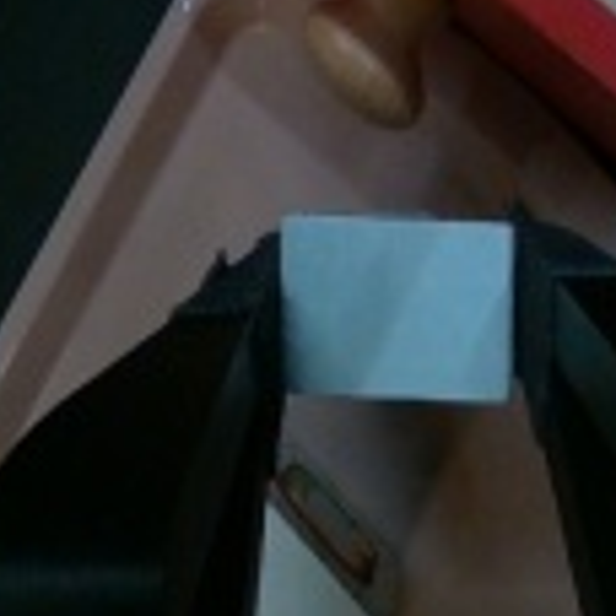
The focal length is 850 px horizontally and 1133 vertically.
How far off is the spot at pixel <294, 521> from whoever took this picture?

about 17.4 centimeters

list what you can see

light blue block, black gripper fingers, pinkish tray, rounded tan object, red object, pale object with a metallic-looking end

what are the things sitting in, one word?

Tray

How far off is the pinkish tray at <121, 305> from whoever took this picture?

about 20.4 centimeters

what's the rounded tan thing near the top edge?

It looks like a smooth wooden knob or handle, but it's partly cut off so I can't be sure.

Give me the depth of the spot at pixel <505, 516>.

about 18.8 centimeters

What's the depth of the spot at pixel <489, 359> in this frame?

about 12.7 centimeters

